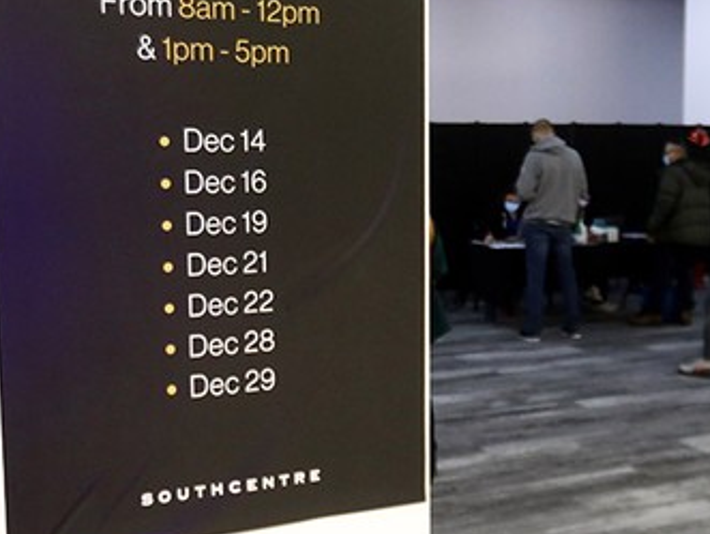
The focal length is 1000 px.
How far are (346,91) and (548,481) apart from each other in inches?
106

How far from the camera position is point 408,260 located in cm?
206

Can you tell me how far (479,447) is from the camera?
471 centimetres

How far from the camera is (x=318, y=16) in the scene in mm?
1923

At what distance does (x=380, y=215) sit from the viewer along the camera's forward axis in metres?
2.02

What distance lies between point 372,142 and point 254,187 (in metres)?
0.26

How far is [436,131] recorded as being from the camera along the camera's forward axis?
8785 millimetres

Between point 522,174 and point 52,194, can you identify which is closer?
point 52,194

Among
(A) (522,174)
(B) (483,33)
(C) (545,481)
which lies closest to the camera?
(C) (545,481)

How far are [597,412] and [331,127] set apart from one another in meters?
3.73

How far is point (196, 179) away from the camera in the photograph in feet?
6.11

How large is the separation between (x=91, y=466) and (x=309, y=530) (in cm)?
46

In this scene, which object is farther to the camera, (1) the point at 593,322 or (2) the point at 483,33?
(2) the point at 483,33

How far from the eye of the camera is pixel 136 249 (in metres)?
1.83

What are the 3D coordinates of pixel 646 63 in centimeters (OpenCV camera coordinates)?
(403, -281, 1340)

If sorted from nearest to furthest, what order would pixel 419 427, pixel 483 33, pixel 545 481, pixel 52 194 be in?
pixel 52 194 → pixel 419 427 → pixel 545 481 → pixel 483 33

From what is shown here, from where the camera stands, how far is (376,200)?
2.01 meters

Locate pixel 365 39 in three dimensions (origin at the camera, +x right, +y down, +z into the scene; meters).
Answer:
(0.02, -0.45, 1.97)

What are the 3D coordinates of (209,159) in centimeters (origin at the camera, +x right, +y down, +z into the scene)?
(-27, -20, 187)

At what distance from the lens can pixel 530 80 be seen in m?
12.7

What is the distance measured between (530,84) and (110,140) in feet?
37.6

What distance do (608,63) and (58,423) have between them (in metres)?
12.4

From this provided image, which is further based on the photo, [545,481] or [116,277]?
[545,481]
